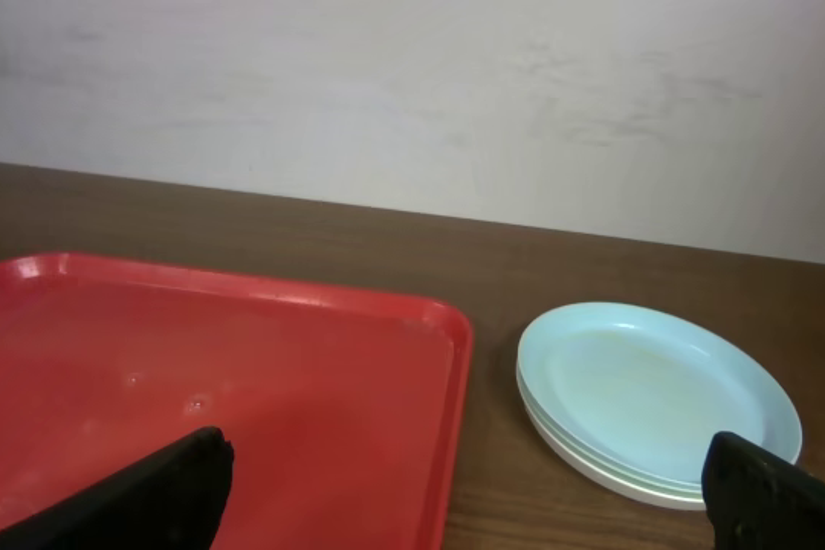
sensor-to-tray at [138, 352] distance ... 36cm
the tray left-right relation to gripper ... Left
